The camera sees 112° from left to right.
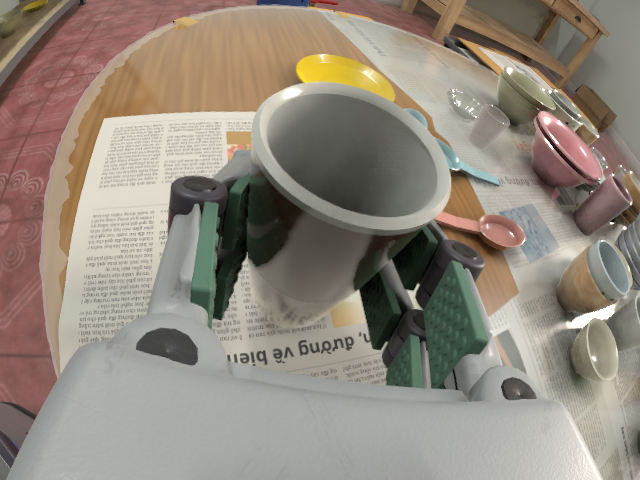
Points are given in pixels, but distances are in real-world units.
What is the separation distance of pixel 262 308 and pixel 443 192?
0.103 metres

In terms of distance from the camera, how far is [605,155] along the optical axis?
70.55 inches

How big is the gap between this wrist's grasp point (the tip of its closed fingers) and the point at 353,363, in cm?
10.2

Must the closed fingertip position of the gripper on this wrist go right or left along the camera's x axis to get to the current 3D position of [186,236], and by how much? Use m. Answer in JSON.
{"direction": "left", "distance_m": 0.026}

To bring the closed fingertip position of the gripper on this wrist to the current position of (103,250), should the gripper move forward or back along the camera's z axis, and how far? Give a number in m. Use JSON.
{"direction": "forward", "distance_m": 0.057}

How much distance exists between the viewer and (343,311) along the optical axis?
20.7 cm

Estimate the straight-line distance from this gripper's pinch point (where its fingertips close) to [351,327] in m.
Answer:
0.097

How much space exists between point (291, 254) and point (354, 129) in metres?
0.056

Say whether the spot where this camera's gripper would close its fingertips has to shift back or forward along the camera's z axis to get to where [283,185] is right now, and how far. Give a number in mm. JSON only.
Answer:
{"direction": "back", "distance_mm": 55}

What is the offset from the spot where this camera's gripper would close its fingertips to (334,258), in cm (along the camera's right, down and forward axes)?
(0.5, 0.4, -4.0)

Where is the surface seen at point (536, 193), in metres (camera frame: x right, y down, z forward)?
(0.289, -0.062, 0.367)

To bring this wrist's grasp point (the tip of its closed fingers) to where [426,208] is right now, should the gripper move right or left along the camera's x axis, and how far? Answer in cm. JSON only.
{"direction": "right", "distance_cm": 3.0}

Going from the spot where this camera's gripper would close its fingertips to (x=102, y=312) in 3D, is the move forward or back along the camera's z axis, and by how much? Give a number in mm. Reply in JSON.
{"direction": "forward", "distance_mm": 35}

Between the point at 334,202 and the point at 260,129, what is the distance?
0.074 metres

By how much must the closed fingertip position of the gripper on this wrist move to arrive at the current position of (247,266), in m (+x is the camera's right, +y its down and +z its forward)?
(-0.046, 0.017, 0.082)

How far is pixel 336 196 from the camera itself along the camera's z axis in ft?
0.482

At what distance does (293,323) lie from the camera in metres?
0.154

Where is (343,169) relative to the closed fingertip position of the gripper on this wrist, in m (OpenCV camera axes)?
(0.011, -0.030, 0.006)

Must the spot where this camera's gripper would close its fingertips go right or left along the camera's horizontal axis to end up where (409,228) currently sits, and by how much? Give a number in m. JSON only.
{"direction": "right", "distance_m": 0.023}

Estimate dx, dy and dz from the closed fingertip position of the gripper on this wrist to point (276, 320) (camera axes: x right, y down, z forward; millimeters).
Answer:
(-20, 39, 27)
